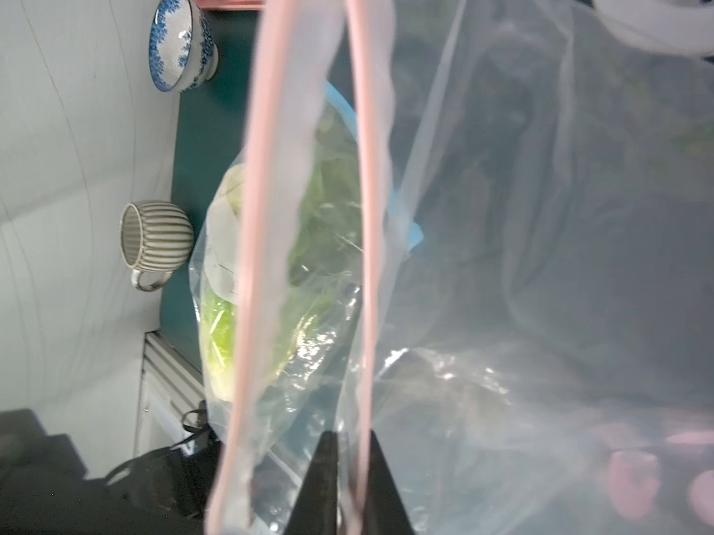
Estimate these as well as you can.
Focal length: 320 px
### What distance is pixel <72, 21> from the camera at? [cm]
42.3 cm or so.

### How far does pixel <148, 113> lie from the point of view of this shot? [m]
0.512 m from the camera.

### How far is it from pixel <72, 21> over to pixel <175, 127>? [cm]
16.7 cm

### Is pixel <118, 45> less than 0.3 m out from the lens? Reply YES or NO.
NO

